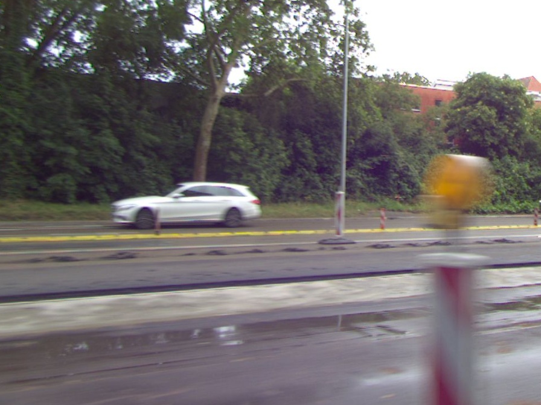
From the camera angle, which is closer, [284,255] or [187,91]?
[284,255]

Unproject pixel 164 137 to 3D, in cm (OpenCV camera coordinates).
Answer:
(-433, -264, 2603)

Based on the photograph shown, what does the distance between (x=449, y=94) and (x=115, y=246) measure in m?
29.3

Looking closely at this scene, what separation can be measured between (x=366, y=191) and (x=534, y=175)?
11977 millimetres

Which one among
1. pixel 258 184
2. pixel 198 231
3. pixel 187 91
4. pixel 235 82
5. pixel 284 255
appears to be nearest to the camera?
pixel 284 255

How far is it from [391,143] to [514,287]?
71.6ft

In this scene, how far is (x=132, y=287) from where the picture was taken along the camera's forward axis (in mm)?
8564

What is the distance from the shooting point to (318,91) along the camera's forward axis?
30162mm

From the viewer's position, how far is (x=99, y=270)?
30.8 ft

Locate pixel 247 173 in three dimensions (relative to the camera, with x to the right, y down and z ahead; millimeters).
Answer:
(-898, -1189, 25396)

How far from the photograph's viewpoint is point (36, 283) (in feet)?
27.9

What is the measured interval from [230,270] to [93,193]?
16229mm

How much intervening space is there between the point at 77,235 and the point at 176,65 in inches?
662

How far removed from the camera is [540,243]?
13.8m

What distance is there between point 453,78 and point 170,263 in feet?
101

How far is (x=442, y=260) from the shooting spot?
2.09 metres

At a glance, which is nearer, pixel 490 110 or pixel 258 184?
pixel 258 184

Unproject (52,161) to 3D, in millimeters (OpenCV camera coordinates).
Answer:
(-7822, -1457, 23388)

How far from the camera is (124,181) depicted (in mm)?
24768

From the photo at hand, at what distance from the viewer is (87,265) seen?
9920 millimetres

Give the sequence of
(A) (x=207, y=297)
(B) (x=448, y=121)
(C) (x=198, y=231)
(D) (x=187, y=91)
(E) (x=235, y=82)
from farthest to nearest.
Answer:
(B) (x=448, y=121) → (E) (x=235, y=82) → (D) (x=187, y=91) → (C) (x=198, y=231) → (A) (x=207, y=297)

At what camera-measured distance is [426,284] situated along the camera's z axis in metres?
9.02

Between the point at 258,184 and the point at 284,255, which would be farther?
the point at 258,184
